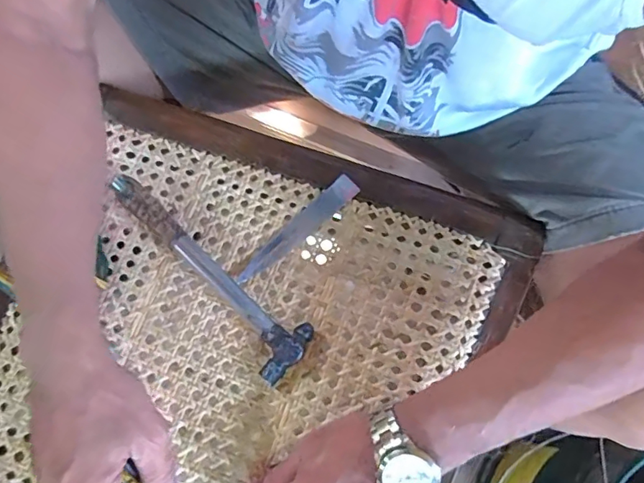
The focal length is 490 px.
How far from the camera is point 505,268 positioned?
1.474ft

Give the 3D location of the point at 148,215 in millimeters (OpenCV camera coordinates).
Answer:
(-158, -24, 440)

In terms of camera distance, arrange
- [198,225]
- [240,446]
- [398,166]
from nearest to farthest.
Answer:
[240,446] → [198,225] → [398,166]

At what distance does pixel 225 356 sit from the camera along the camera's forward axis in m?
0.429

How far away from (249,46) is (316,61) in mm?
146

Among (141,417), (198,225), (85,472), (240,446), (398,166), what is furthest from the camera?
(398,166)

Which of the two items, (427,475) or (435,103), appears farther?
(435,103)

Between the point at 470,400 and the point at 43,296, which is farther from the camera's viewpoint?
the point at 470,400

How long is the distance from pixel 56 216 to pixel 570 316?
35.5 cm

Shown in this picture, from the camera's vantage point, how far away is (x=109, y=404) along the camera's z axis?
0.311 m

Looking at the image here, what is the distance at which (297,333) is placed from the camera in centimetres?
41.5

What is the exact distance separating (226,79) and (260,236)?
0.199m

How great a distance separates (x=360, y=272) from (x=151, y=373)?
0.207 metres

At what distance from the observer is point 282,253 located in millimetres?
453

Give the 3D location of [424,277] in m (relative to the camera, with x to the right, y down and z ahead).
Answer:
(0.093, 0.033, 0.449)

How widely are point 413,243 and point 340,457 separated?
19.8 cm

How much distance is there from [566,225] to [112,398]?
396 millimetres

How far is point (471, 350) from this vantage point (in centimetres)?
42.9

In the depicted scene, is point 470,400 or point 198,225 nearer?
point 470,400

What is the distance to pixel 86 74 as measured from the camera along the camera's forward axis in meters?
0.344

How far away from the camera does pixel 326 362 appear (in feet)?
1.402

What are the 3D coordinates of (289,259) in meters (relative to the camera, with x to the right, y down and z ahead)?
(-0.030, 0.017, 0.452)

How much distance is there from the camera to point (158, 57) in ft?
1.661
